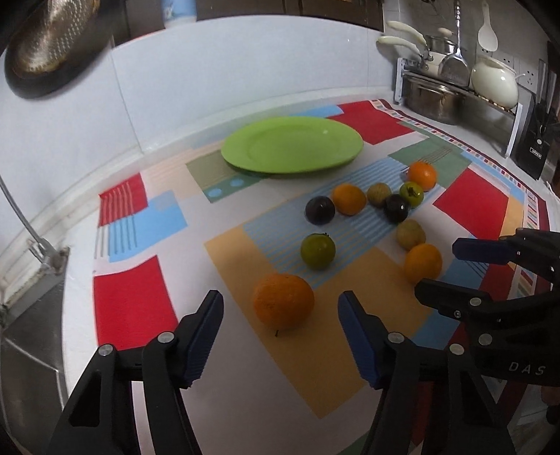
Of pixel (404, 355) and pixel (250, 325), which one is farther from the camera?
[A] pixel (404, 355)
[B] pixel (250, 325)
[B]
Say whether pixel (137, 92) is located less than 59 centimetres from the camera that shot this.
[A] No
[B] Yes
[B]
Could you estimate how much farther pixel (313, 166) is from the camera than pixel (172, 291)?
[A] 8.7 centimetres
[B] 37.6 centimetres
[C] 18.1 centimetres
[A]
